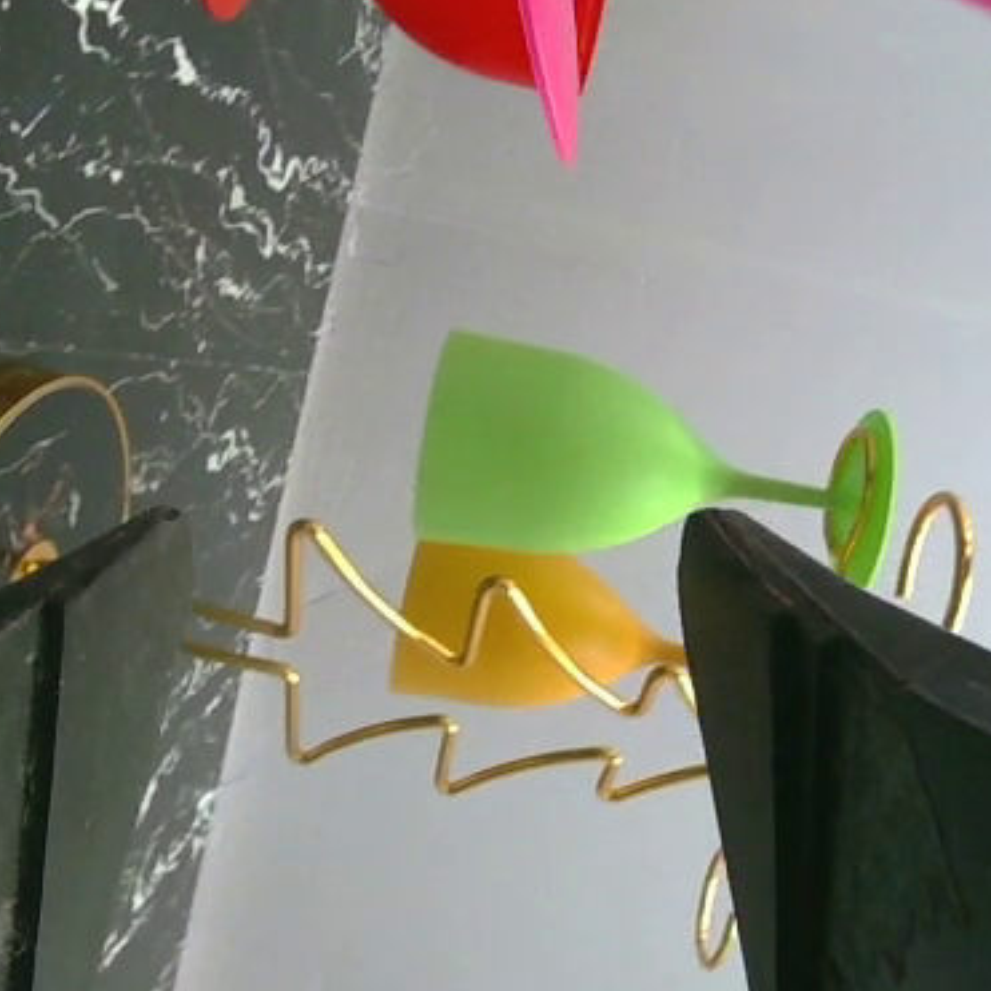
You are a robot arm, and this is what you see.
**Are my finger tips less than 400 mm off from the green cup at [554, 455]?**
yep

